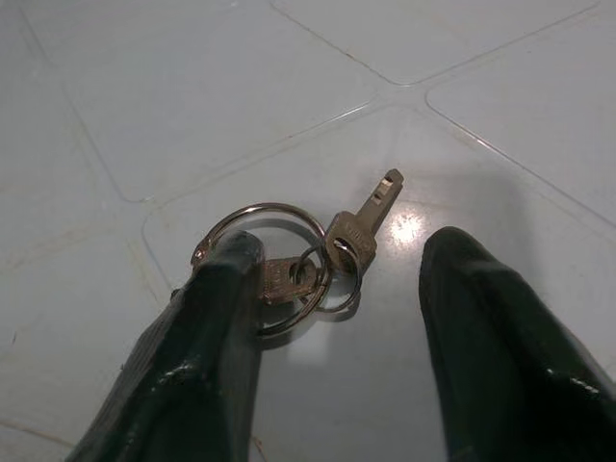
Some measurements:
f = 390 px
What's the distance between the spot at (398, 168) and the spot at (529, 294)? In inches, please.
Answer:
approx. 2.6 inches
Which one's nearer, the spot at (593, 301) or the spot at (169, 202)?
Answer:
the spot at (593, 301)
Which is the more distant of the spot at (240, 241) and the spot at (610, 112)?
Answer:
the spot at (610, 112)
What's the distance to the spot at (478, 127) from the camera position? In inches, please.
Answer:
approx. 5.3 inches
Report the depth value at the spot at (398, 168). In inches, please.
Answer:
approx. 5.0 inches
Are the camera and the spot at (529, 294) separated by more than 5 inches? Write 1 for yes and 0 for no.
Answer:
0
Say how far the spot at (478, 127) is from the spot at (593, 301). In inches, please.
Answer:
approx. 2.6 inches
